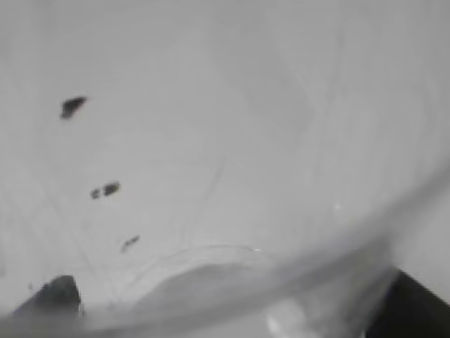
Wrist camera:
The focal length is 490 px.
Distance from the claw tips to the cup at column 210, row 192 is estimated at 4.3 centimeters.
